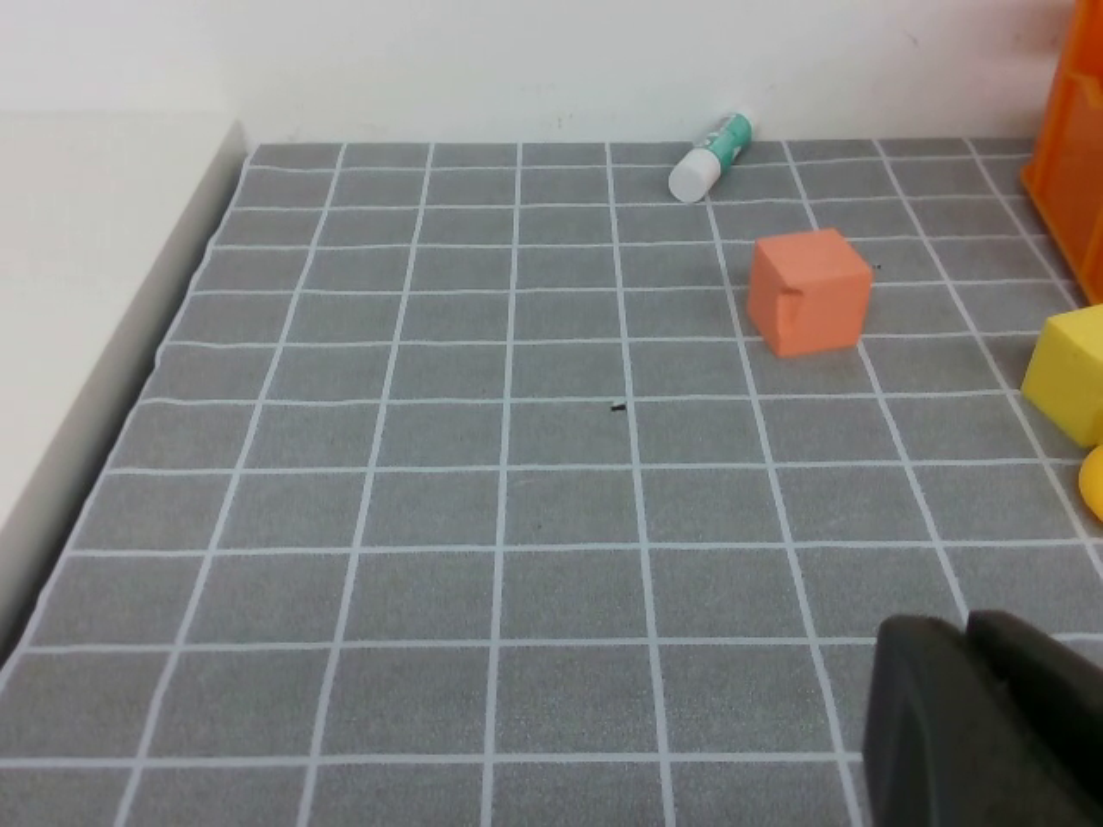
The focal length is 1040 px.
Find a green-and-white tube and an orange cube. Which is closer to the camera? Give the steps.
Green-and-white tube: pixel (698, 171), depth ≈ 52.4 cm
Orange cube: pixel (810, 279), depth ≈ 41.6 cm
Comparison: 41.6 < 52.4
Closer to the camera: orange cube
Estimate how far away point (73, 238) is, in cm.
49.0
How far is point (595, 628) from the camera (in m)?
0.329
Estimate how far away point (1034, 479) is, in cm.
37.8
